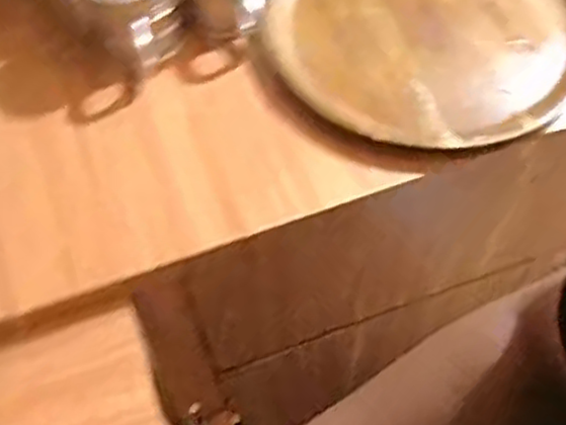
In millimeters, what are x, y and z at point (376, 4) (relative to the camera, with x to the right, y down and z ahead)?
(88, -196, 684)

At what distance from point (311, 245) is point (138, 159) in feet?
0.853

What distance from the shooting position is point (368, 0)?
0.687 meters

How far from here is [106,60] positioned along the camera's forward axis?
2.125 ft

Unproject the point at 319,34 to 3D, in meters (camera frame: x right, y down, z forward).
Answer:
(0.033, -0.162, 0.663)

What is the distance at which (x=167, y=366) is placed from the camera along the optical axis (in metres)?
0.877

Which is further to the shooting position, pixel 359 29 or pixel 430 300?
pixel 430 300

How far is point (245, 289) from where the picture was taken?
2.804 ft

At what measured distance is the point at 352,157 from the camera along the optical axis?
604 mm

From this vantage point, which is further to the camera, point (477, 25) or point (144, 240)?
point (477, 25)

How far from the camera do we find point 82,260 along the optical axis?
0.572 m

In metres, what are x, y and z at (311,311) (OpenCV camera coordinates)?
(0.033, 0.115, 0.873)

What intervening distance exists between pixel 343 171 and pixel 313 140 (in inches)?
1.52

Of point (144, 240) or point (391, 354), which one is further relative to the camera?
point (391, 354)

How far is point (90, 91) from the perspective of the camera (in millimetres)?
642

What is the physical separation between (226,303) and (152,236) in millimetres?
295

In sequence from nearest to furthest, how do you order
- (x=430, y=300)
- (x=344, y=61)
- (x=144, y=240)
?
(x=144, y=240) < (x=344, y=61) < (x=430, y=300)

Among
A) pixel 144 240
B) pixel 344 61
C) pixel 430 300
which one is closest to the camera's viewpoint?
pixel 144 240

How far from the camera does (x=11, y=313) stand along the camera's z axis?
54.9 centimetres

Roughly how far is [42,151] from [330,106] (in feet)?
0.809

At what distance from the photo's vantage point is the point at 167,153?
24.32 inches

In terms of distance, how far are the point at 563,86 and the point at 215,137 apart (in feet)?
0.982

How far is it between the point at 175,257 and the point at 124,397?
0.357ft
